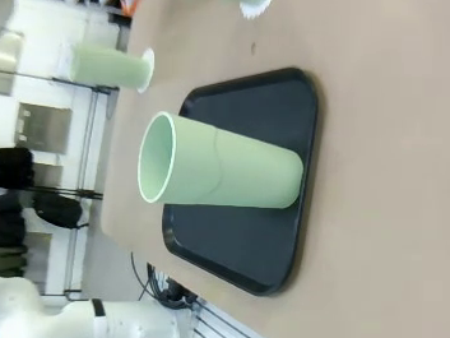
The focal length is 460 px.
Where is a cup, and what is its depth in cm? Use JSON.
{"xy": [194, 162], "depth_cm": 40.6}
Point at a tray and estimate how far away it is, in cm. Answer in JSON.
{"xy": [245, 245], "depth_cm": 56.9}
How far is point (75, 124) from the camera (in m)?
4.032
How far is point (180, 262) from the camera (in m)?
0.719
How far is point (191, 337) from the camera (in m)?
0.967
